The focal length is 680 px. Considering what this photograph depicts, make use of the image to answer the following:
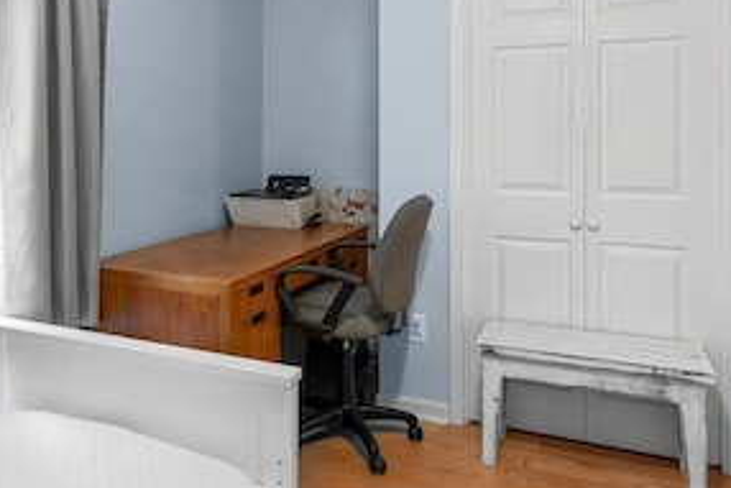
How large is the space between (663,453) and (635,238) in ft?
2.63

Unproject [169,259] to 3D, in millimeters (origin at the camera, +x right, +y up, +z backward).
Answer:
(-765, -52, -2577)

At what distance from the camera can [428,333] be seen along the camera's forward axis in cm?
309

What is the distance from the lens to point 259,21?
3642mm

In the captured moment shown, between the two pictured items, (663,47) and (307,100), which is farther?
(307,100)

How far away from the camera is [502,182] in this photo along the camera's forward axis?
292cm

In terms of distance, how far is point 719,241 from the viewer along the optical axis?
2715 millimetres

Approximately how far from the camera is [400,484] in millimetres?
2563

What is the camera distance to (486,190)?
2934mm

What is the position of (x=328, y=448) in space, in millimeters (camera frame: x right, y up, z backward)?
(-170, -769, -2793)

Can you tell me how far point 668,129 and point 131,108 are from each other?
6.82 feet

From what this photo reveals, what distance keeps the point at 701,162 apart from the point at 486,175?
0.76 metres

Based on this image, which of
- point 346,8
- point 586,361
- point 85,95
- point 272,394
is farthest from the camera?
point 346,8

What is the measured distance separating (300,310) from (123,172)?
35.6 inches

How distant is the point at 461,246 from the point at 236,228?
1087mm

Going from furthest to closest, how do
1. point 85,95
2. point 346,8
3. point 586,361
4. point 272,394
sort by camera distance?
1. point 346,8
2. point 586,361
3. point 85,95
4. point 272,394

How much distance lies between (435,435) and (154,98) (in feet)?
5.98

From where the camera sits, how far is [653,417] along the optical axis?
288cm

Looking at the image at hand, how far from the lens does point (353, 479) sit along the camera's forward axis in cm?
258

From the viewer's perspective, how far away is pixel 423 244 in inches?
113

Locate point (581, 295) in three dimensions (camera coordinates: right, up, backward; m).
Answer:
(0.82, -0.17, -2.90)

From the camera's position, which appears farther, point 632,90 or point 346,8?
point 346,8

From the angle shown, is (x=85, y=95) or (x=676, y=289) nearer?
(x=85, y=95)
